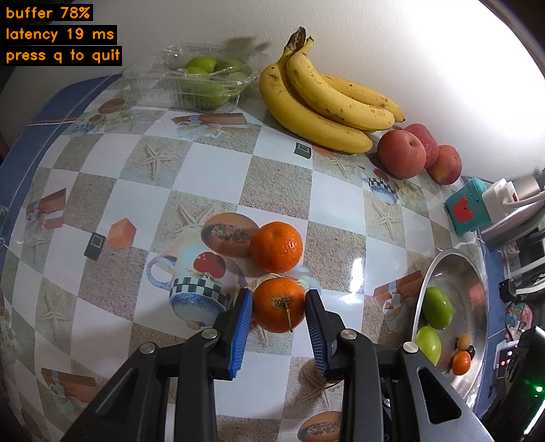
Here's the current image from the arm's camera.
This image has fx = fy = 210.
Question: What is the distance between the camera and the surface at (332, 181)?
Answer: ~223 millimetres

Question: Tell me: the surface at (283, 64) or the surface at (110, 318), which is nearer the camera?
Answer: the surface at (110, 318)

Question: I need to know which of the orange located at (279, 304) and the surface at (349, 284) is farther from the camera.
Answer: the surface at (349, 284)

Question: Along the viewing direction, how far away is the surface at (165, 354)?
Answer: ~68 millimetres

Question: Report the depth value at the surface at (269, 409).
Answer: ~132 millimetres

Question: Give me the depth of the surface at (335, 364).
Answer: ~66 millimetres

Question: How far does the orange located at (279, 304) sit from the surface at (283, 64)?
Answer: ~269 millimetres

